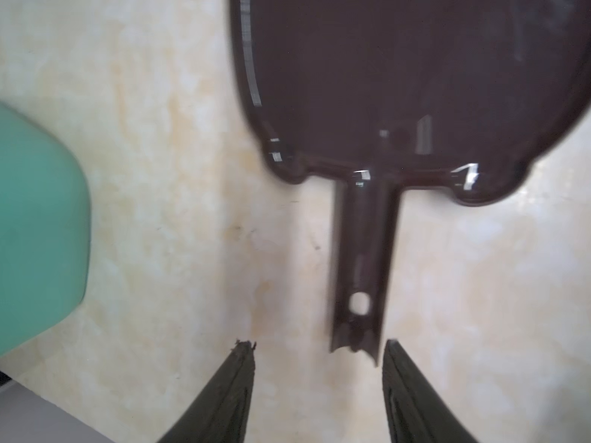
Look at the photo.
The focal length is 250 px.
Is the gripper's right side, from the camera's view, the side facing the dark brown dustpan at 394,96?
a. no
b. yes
b.

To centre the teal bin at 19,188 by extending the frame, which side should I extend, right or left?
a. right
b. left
b.

